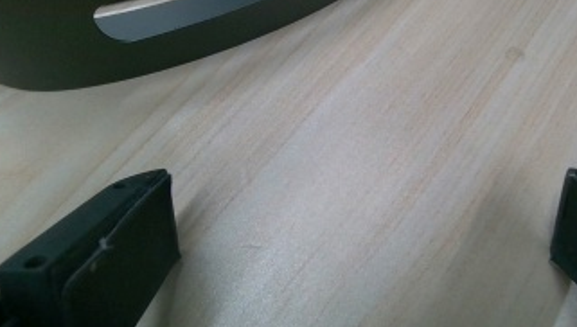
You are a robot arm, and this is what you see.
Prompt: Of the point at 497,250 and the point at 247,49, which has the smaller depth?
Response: the point at 497,250

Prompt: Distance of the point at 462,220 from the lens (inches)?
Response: 3.9 inches

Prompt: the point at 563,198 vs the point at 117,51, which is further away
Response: the point at 117,51

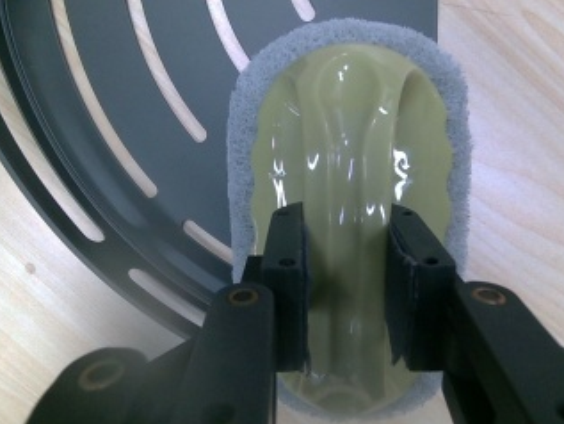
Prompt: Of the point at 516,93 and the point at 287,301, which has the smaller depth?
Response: the point at 287,301

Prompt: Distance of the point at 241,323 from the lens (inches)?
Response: 2.6 inches

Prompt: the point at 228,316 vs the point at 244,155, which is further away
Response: the point at 244,155

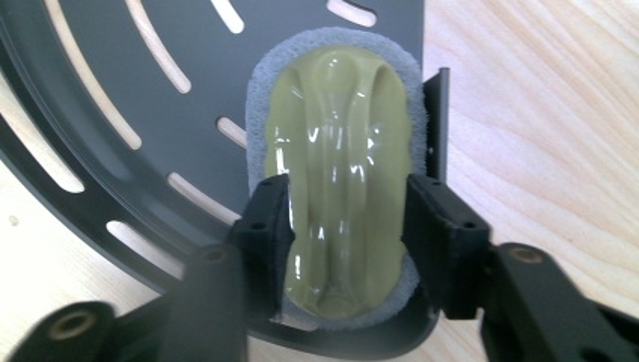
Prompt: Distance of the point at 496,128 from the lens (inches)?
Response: 6.5 inches

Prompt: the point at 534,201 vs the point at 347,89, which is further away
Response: the point at 534,201

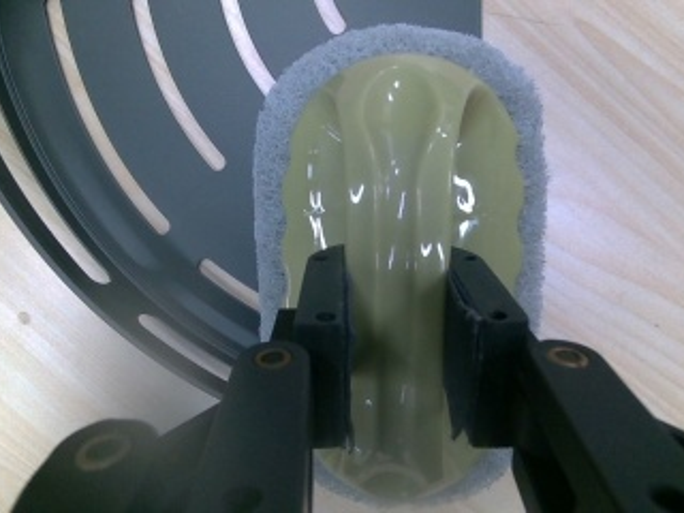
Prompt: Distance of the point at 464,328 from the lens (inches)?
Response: 3.2 inches

